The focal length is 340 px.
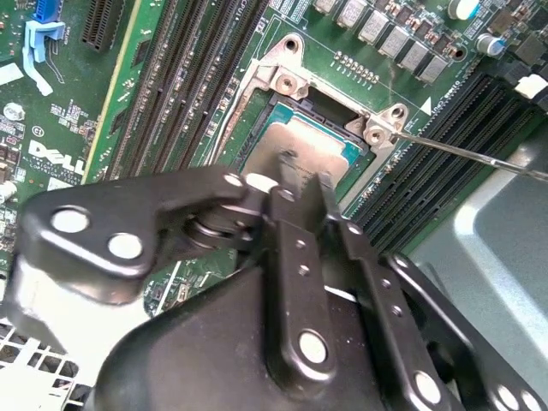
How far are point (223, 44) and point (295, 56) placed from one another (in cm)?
2.9

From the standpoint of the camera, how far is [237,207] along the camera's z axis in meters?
0.10

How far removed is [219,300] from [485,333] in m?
0.13

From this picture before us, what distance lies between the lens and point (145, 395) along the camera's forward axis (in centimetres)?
4.9

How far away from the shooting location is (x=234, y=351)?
0.06m

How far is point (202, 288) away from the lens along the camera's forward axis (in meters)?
0.21

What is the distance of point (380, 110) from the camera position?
15.1 centimetres

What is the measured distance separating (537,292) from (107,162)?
189 mm

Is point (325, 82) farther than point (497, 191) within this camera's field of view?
No

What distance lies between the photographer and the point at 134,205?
0.08 m

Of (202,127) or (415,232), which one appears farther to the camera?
(415,232)

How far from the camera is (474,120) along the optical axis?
0.494 ft

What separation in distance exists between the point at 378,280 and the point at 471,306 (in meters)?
0.09

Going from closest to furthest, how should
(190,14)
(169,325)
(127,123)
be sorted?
(169,325), (190,14), (127,123)

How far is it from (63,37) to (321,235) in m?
0.13

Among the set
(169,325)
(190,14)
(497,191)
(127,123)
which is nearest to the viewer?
(169,325)

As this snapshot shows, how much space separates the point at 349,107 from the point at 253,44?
4.7 centimetres

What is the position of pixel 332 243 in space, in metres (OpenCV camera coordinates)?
(0.021, 0.014, 0.117)

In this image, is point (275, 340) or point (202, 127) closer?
point (275, 340)

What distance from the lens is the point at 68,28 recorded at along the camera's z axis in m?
0.13

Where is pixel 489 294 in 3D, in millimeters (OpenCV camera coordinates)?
(95, 40, 148)

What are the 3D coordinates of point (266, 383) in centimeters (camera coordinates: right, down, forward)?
(-0.1, 3.2, 6.0)

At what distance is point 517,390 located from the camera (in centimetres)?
8.5
